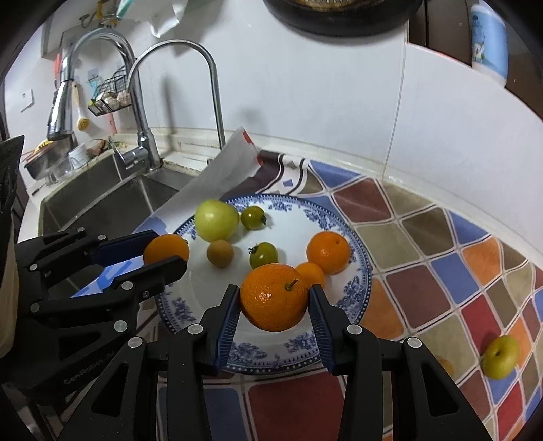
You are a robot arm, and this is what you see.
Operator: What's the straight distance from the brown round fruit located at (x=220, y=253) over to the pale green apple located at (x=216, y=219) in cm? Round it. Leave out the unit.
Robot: 4
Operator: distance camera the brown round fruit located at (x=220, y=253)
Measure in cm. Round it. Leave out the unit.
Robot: 20
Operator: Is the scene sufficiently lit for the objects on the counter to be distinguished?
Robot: Yes, the scene is bright enough for the objects on the counter to be seen clearly.
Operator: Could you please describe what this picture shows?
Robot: A black gripper is positioned at an orange-coloured fruit above a blue-and-white plate of assorted fruit on a multicoloured tiled counter, with a sink and faucet in the background.
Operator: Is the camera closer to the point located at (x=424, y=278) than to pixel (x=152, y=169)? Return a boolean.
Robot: True
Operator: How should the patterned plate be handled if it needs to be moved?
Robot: It should be kept level and steady so that the round fruit does not roll off.
